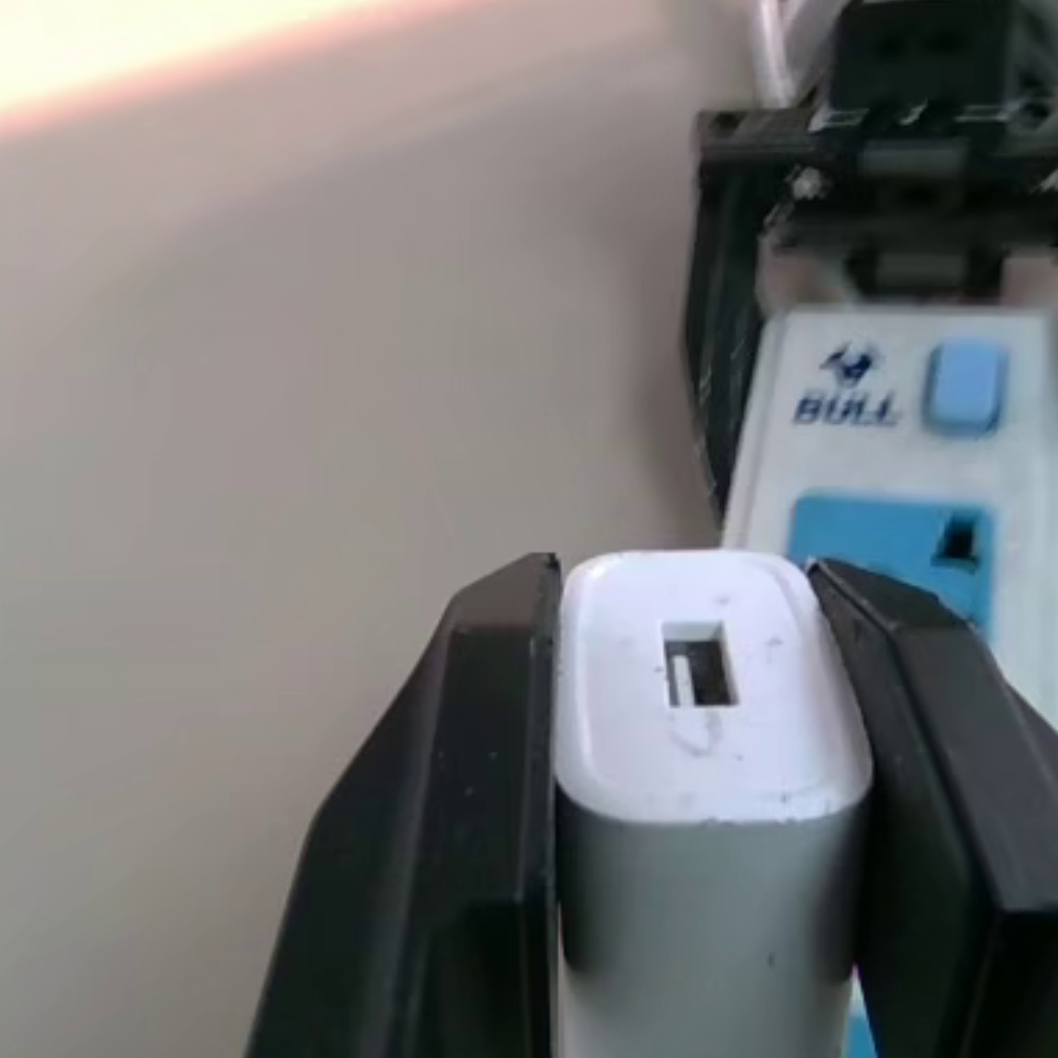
> Which of the white charger or the blue switch would a ball rolled straight from the camera at constant speed take longer to hit, if aimed at each in turn?
the blue switch
> If someone at the camera is told to take the rightmost of the two, which do they pick, the blue switch or the white charger?
the blue switch
> From the camera's view, which way should the white charger not be slid if it is meant to get closer to the blue switch sideways: left or right?
left
> If you ran a tape measure from the lens to each object, which of the blue switch or the white charger would give the larger reading?
the blue switch
